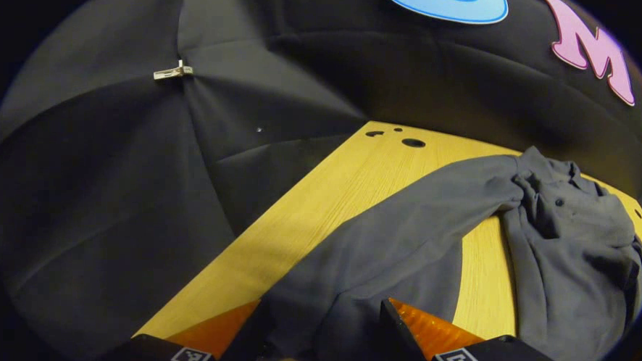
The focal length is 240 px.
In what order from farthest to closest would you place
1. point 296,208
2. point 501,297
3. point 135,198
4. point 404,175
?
point 135,198 > point 404,175 > point 296,208 > point 501,297

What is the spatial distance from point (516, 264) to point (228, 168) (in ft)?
2.04

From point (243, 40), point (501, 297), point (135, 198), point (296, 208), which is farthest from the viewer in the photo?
point (243, 40)

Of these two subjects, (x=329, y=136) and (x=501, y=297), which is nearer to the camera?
(x=501, y=297)

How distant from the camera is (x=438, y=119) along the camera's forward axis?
0.53 metres

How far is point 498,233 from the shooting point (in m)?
0.22

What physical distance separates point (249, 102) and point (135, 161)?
32.2 cm

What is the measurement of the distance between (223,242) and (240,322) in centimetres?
57.1

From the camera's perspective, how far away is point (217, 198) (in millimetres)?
579

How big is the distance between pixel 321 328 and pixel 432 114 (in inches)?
22.97

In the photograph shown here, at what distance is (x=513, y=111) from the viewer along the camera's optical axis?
398 millimetres

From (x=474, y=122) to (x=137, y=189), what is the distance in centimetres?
83.3

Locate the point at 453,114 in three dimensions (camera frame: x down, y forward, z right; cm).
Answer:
(-19.9, 49.7, 33.2)

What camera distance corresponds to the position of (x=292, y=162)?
646mm

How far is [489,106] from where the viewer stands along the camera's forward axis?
0.43 m

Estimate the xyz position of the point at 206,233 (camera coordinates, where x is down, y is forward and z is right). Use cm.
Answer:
(16.0, 57.0, -31.7)

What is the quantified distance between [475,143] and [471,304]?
491 mm

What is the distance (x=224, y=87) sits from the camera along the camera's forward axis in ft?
1.64

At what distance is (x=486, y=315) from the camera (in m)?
0.13

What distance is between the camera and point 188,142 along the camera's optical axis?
1.617 ft

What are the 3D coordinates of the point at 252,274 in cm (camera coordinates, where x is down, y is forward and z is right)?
(9.2, 18.1, -6.1)

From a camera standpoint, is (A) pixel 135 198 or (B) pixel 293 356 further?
(A) pixel 135 198

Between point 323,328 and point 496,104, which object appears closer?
point 323,328
